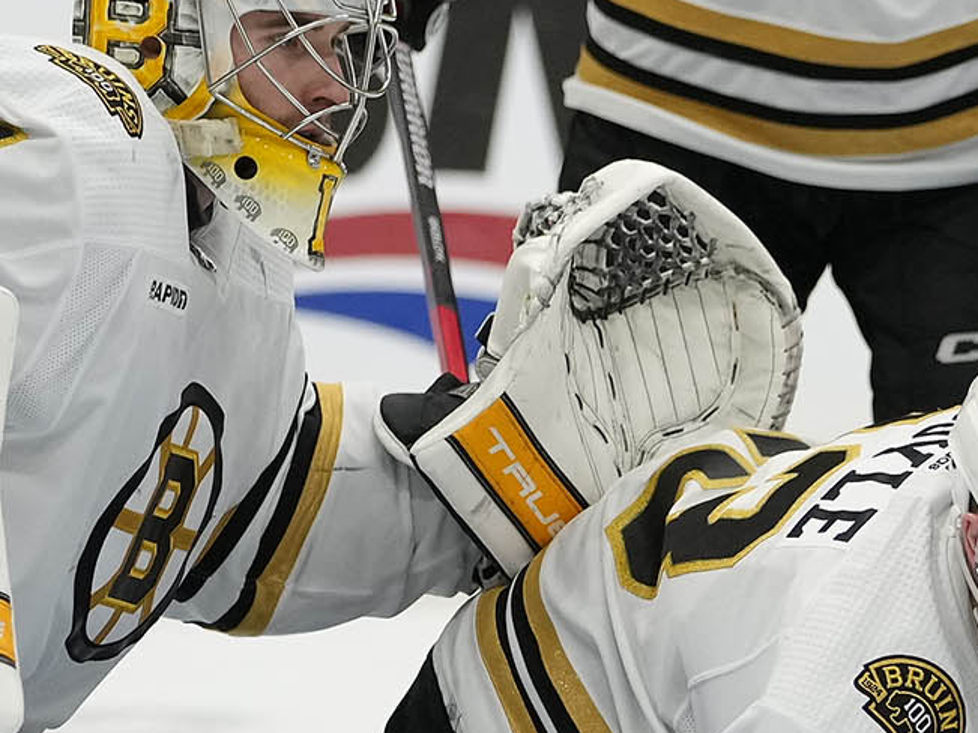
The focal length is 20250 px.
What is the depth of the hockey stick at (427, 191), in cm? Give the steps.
Endpoints: (395, 41), (457, 382)
Real span ≈ 35.2 cm
Span in pixels = sqrt((457 - 395)^2 + (382 - 41)^2) = 347 px
Distance = focal length * real span / span in pixels = 20250 * 35.2 / 347 = 2054.2 cm
